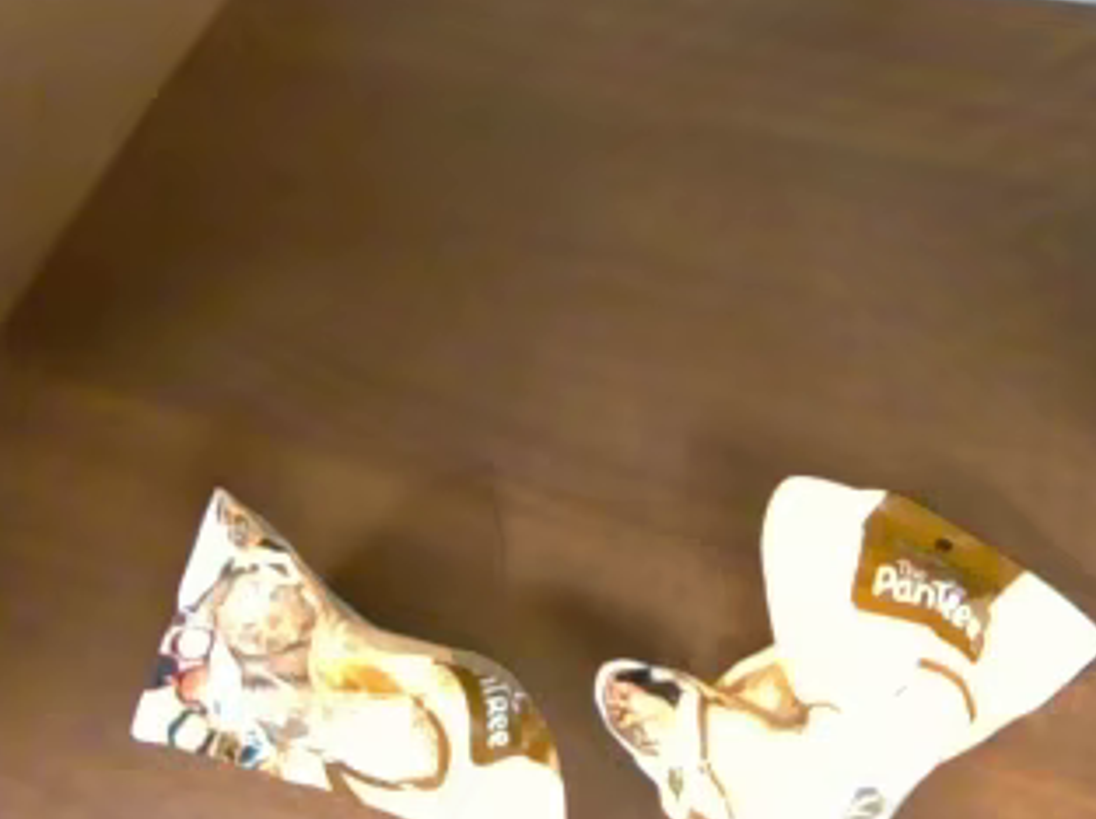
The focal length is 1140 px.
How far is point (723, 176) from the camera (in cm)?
66.7
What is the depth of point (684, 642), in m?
0.528
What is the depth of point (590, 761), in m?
0.505
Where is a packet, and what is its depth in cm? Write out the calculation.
Pixel: (351, 708)
Edges: (177, 614), (550, 746)
Size in pixels = √((550 − 177)² + (746 − 614)²) = 396 px
True size ≈ 17.7 cm
Depth = focal length × true size / size in pixels = 1140 × 17.7 / 396 = 51.0 cm
